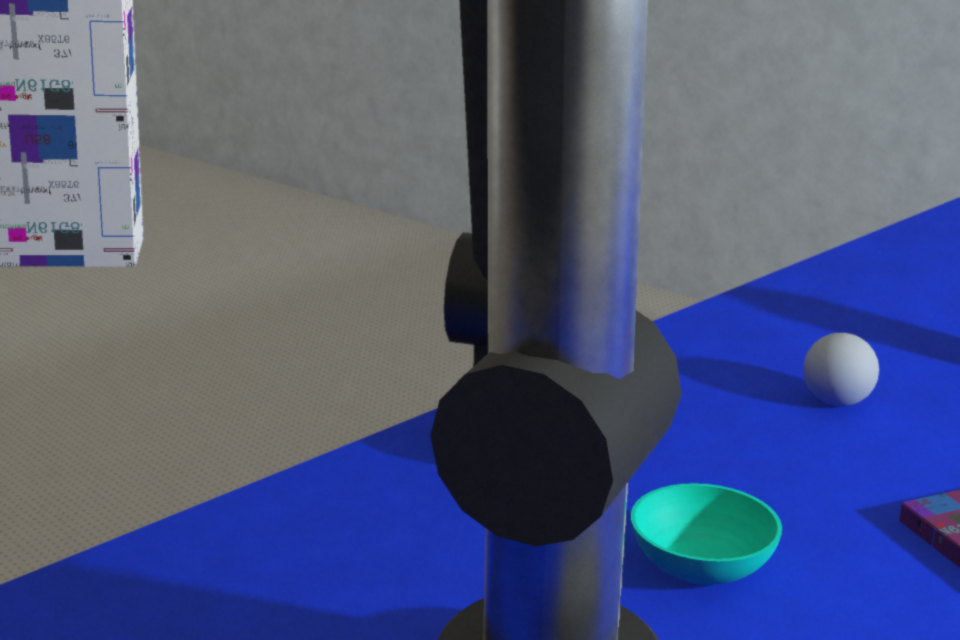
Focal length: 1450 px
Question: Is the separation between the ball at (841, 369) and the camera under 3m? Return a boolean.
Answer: True

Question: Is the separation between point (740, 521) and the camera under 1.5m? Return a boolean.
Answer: True

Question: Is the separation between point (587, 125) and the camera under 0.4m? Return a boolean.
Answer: False

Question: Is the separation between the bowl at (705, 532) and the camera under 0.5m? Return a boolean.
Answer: False

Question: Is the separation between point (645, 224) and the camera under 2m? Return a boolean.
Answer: False

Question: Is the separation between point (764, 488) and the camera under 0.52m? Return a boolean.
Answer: False

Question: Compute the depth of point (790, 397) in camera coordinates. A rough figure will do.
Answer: About 1.30m.

